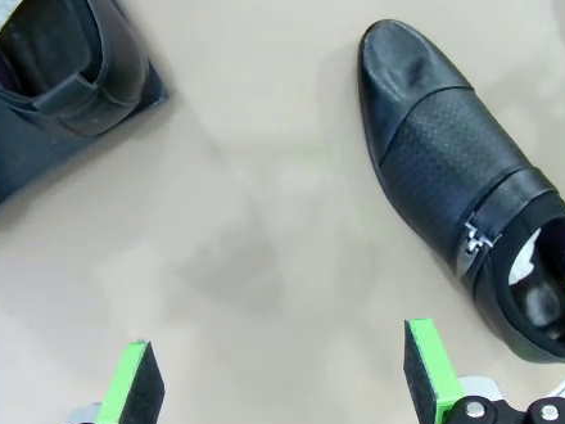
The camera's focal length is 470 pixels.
Q: What is the depth value of the stand near (16,156) in cm? Say it as you would aloud.
A: twenty-six centimetres
Q: Can you measure the stand near (16,156) to the point at (339,282) in cm? Say it as you would aloud.
A: twenty-four centimetres
Q: Which has more distance from the camera: the point at (130,410) or the point at (424,44)?
A: the point at (424,44)
